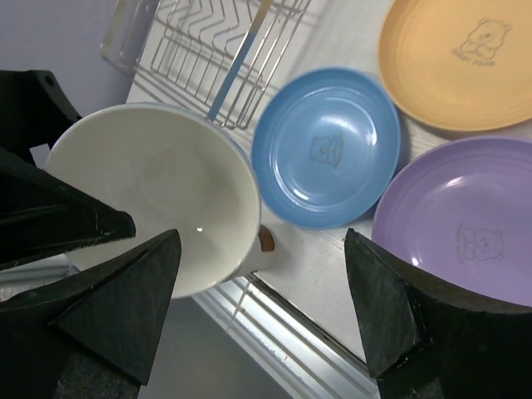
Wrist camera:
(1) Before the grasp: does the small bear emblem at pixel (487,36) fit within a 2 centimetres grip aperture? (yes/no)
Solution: No.
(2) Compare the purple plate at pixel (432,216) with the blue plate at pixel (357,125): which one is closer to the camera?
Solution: The purple plate.
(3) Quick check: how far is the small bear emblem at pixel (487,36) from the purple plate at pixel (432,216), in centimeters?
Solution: 18.9 centimetres.
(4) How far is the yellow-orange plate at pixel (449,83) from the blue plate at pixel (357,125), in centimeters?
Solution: 10.4 centimetres.
